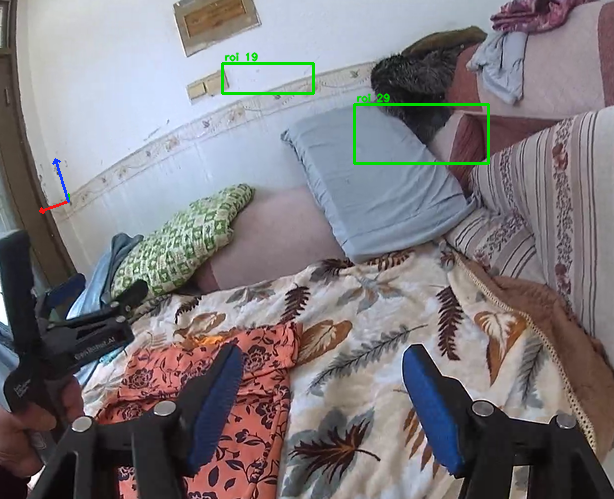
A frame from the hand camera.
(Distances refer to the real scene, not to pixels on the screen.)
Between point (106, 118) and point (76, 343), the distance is 140.3 cm.
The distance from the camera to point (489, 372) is 37.1 cm.
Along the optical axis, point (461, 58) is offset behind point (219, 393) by 60.1 cm.
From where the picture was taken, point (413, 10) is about 88.1 cm away.
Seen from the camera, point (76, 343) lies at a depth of 16.1 cm.
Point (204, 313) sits 86.7 cm from the camera.
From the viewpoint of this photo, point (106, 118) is 110.9 cm away.
